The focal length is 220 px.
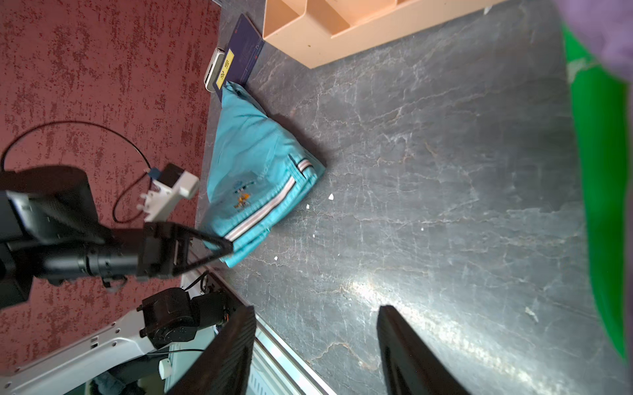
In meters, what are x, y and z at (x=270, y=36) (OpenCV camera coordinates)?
(-0.055, -0.192, 0.287)

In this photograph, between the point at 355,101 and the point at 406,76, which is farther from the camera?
the point at 355,101

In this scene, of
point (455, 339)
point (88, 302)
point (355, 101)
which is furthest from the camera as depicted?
point (88, 302)

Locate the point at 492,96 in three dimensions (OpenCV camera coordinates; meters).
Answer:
(0.163, -0.083, 0.200)

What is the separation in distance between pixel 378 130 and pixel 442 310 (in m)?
0.195

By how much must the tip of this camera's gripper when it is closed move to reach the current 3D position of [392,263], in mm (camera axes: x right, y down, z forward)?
(91, 23, 160)

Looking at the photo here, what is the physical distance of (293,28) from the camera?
0.267 m

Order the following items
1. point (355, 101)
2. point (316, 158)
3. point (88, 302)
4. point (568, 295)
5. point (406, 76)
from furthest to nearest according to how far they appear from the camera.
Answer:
point (88, 302)
point (316, 158)
point (355, 101)
point (406, 76)
point (568, 295)

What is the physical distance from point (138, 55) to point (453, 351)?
850 millimetres

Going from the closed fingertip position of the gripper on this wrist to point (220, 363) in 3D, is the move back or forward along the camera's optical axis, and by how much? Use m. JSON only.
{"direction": "back", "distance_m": 0.031}

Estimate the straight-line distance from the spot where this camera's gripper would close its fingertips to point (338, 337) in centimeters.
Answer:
24.3

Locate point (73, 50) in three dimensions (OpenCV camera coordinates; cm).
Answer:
(-54.8, -30.9, 50.7)

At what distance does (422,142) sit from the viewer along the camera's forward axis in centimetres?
24.0

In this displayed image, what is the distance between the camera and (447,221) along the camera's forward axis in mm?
219

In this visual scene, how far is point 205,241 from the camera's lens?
12.64 inches

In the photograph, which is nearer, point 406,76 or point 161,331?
point 406,76

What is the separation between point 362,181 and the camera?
28.7 cm

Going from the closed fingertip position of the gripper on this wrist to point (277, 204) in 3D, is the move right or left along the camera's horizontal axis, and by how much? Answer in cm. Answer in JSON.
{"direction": "left", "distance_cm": 5.2}

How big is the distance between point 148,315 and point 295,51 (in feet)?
1.587

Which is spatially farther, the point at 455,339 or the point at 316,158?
the point at 316,158

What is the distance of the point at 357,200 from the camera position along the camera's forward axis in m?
0.290

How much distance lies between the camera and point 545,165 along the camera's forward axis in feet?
0.574

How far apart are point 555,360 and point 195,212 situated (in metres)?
0.810

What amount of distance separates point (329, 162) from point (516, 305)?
24.1 centimetres

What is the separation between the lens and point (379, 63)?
28.0 centimetres

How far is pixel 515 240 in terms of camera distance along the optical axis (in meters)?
0.184

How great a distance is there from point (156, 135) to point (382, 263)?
0.687m
